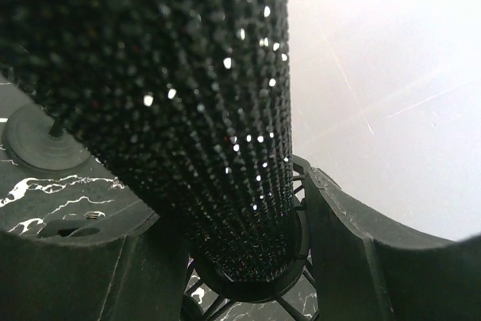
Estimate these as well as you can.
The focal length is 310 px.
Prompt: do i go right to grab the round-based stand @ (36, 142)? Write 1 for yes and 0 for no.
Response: 0

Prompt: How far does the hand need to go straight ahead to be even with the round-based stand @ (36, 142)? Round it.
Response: About 0.18 meters

